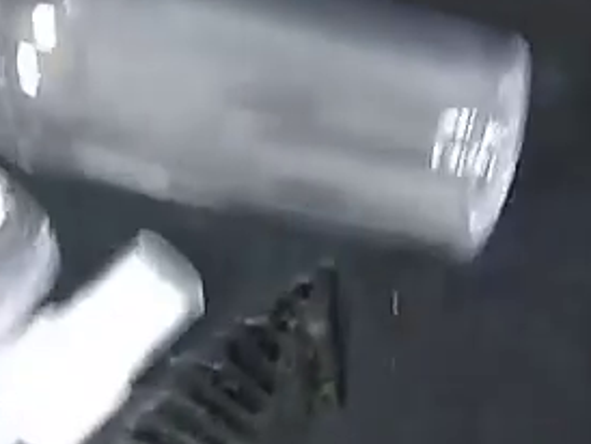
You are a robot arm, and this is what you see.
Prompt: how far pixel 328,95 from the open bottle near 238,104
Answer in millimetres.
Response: 18mm

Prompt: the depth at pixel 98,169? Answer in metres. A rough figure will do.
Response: 0.21m

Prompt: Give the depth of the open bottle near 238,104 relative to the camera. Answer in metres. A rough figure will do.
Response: 0.20m

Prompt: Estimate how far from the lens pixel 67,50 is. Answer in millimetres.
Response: 195mm

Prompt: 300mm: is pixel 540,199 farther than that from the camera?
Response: no

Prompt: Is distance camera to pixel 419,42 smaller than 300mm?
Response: yes

